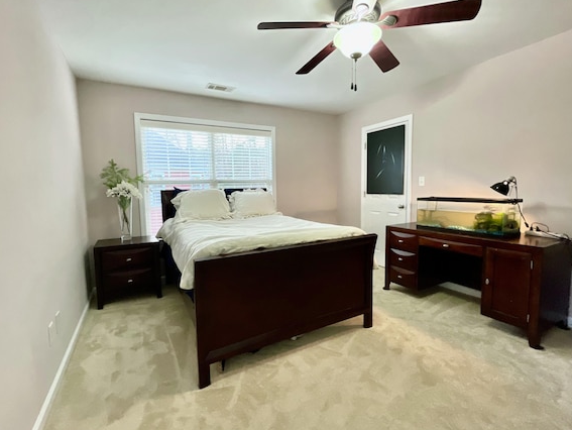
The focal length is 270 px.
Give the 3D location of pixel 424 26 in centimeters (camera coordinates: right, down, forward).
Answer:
(104, -142, 209)

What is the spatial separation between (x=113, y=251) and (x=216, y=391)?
1857mm

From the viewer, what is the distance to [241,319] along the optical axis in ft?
5.69

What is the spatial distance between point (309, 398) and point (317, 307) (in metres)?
0.63

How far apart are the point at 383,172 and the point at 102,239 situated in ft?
12.2

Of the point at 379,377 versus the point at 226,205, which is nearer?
the point at 379,377

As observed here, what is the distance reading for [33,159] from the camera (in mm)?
1456

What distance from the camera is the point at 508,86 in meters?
2.62

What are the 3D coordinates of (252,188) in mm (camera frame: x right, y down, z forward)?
(-503, -398, 3991)

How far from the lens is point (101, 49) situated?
2.26 meters

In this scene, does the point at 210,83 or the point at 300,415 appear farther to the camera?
the point at 210,83

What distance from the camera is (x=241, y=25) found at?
200 cm

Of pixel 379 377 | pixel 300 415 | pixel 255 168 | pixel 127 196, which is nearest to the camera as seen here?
pixel 300 415

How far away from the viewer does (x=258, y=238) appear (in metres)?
1.84

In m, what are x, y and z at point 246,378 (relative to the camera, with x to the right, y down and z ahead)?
(-0.25, 1.01, 1.68)

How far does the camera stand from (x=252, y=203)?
11.2 ft

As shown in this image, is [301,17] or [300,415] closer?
[300,415]

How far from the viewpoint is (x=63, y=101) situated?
217 centimetres

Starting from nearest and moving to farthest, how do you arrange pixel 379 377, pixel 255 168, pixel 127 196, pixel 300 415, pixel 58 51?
1. pixel 300 415
2. pixel 379 377
3. pixel 58 51
4. pixel 127 196
5. pixel 255 168

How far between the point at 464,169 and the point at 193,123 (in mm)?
3260

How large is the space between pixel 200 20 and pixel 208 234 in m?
1.58

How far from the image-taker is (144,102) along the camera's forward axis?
3.20m

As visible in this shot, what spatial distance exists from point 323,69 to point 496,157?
1.92 meters
